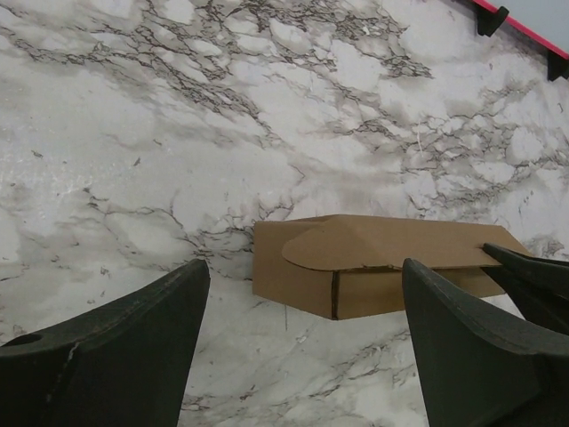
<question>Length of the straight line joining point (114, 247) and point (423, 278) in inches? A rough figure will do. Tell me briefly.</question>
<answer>A straight line from point (114, 247) to point (423, 278) would be 8 in long.</answer>
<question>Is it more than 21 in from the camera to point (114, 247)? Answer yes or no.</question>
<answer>No.</answer>
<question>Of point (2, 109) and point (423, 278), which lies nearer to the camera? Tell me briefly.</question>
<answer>Of point (2, 109) and point (423, 278), the camera is closer to point (423, 278).</answer>
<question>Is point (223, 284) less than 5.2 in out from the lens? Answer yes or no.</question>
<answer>No.</answer>
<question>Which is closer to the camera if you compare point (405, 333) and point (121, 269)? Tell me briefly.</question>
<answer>Of point (405, 333) and point (121, 269), the camera is closer to point (121, 269).</answer>
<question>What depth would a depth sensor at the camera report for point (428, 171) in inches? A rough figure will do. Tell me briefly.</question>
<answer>Relative to the camera, point (428, 171) sits at a depth of 15 in.</answer>
